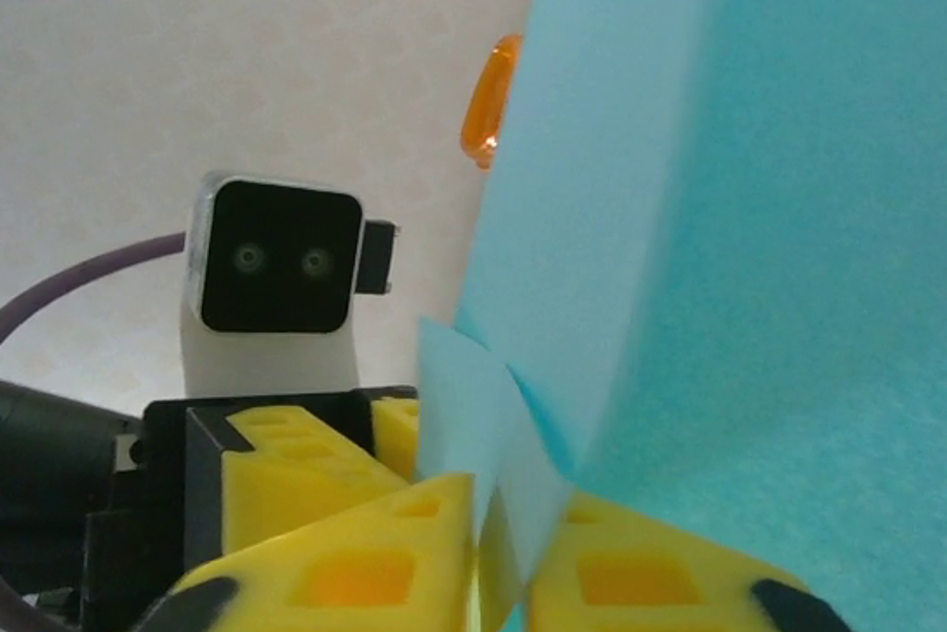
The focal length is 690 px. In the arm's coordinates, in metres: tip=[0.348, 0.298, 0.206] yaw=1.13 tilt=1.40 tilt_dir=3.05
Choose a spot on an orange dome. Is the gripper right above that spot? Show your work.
Orange dome: pixel (488, 101)
Going straight down, the gripper lands at: (931, 598)
Error right in the picture: about -0.148 m
Error up in the picture: about 0.325 m
Picture right, in the arm's axes = (cos(yaw), sin(yaw)) = (cos(1.13), sin(1.13)) = (0.427, 0.904)
Picture up, in the arm's axes = (-sin(yaw), cos(yaw)) = (-0.904, 0.427)
Move = error right * picture right + error up * picture up = -0.148 * (0.427, 0.904) + 0.325 * (-0.904, 0.427) = (-0.357, 0.005) m
Goal = tip + move = (0.348, 0.298) + (-0.357, 0.005) = (-0.009, 0.303) m
Length of the move = sqrt((-0.357)^2 + 0.005^2) = 0.357 m
Lined up (within 0.02 m)? 0.357 >= 0.02, so no
